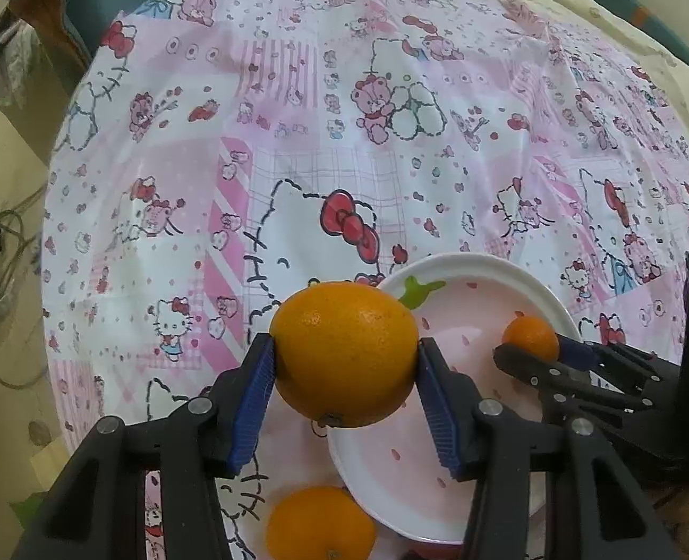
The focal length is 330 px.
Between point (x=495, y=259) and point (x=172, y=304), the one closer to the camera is point (x=172, y=304).
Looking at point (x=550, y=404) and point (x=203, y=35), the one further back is point (x=203, y=35).
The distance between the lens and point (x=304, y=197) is 232 mm.
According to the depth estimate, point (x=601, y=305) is 230 mm from the camera.
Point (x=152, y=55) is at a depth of 210 mm.
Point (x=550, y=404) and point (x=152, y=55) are 393 mm apart.
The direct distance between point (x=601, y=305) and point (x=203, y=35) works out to 461 mm.
